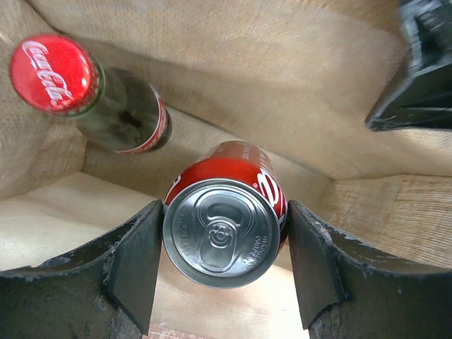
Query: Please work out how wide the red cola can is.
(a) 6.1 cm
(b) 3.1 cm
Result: (a)
